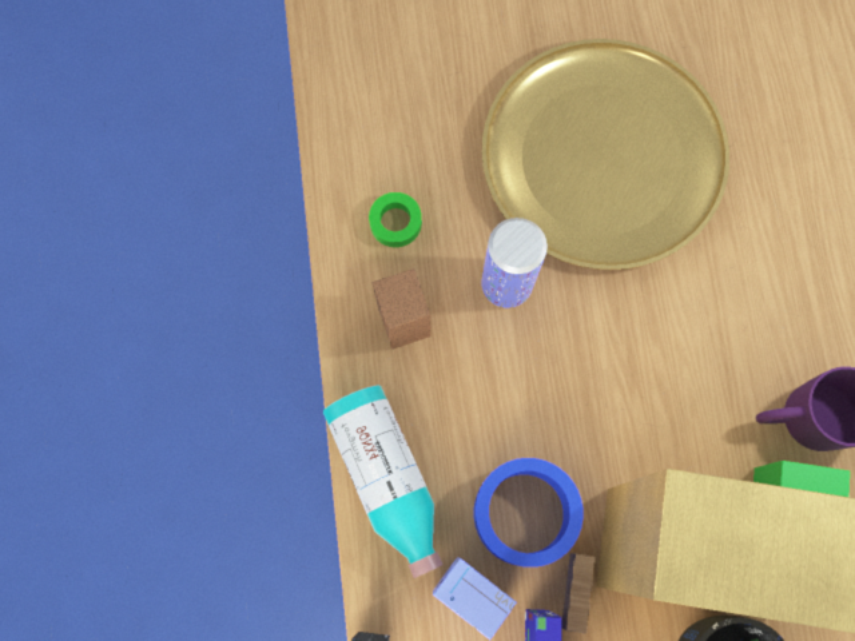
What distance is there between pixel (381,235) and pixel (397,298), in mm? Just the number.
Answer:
116
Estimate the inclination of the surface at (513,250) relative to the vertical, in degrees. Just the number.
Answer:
90
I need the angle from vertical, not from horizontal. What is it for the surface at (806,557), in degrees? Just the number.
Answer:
90
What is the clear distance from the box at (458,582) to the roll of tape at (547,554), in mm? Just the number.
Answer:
23
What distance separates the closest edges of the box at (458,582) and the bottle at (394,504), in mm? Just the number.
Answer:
7
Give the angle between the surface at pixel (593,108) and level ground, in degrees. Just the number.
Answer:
0
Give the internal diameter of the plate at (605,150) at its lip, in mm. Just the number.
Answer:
250
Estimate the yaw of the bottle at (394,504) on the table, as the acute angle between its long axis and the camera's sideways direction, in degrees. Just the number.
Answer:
65
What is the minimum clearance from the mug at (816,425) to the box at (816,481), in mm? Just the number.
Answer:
23
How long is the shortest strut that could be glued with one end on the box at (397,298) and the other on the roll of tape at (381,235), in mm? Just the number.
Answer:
53
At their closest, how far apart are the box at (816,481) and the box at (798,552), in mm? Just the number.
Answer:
19
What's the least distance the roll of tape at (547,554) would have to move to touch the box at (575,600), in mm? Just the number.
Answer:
7
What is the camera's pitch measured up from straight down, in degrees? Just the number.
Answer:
13
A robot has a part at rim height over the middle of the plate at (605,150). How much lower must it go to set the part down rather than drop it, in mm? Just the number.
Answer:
21
